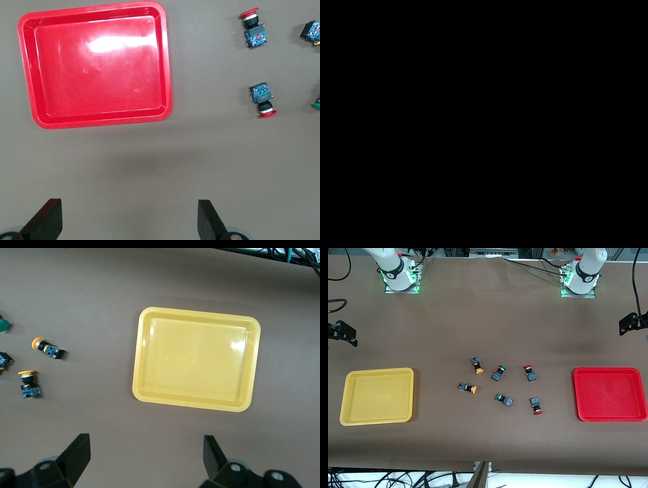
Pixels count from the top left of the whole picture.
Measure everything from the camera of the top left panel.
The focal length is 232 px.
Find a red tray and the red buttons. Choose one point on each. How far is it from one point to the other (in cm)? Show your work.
Red tray: pixel (96, 65), depth ≈ 54.5 cm
Red buttons: pixel (252, 27), depth ≈ 50.2 cm
Gap in the image plane ≈ 35.8 cm
Depth gap = 54.5 − 50.2 = 4.3 cm
Distance = √(gap in the image plane² + depth gap²) = √(35.8² + 4.3²) = 36.1 cm
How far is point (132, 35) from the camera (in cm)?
53.0
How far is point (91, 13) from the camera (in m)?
0.50
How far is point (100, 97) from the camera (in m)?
0.56
